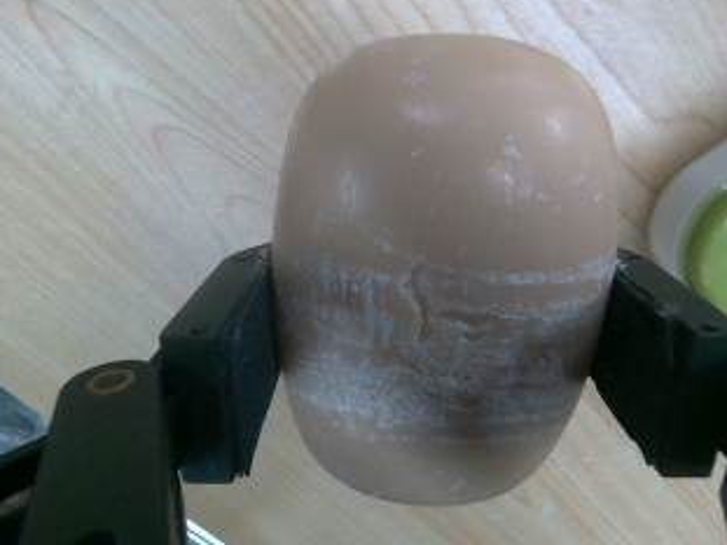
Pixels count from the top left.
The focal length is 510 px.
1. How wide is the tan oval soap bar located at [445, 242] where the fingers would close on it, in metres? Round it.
0.06 metres
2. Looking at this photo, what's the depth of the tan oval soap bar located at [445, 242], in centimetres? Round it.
7 centimetres
